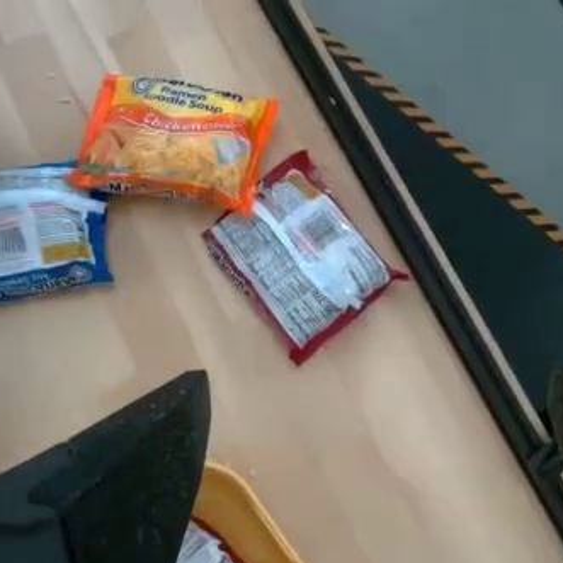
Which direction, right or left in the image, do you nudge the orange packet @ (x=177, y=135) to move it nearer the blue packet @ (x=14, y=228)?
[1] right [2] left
[2] left
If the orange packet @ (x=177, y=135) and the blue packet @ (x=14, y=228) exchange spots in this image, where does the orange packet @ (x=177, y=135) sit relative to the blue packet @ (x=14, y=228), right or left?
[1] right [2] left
[2] left
